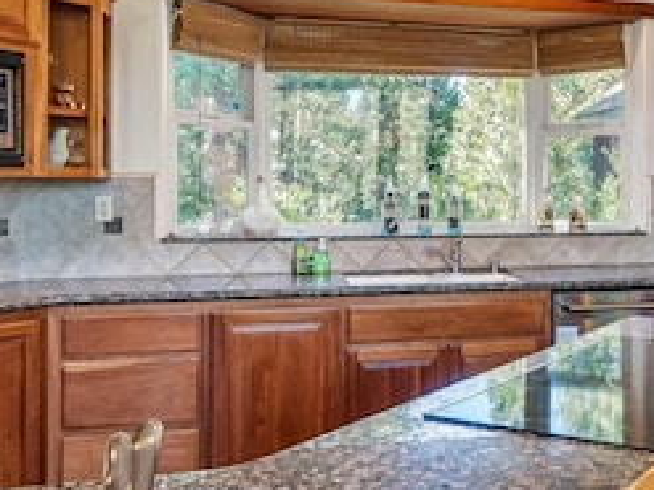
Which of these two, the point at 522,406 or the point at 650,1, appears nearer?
the point at 522,406

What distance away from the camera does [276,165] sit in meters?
4.36

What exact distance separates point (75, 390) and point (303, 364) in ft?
2.70

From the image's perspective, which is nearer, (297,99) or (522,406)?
(522,406)

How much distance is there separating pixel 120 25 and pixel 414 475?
3.21 m

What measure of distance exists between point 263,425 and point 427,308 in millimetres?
787

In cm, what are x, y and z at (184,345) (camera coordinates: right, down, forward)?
(-52, 38, 346)

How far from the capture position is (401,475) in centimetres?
116

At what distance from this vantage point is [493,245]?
13.6 feet

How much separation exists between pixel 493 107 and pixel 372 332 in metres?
1.61

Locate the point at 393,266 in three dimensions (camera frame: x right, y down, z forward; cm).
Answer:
(34, 10, 414)

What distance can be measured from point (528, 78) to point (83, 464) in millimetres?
2773

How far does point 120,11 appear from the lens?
3.91 meters

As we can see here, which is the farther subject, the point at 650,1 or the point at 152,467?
the point at 650,1

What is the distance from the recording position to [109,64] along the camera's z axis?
388cm

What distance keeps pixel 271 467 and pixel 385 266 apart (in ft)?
9.50

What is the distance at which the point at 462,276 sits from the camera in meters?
3.93

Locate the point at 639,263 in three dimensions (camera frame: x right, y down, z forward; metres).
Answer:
(1.61, 0.10, 4.13)

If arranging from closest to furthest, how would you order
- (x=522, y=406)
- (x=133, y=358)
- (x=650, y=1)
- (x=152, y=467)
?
(x=152, y=467), (x=522, y=406), (x=133, y=358), (x=650, y=1)

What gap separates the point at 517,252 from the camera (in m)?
4.16

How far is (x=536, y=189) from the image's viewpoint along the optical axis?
4.43 m

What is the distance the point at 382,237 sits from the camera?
166 inches

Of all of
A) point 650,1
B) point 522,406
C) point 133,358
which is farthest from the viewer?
point 650,1
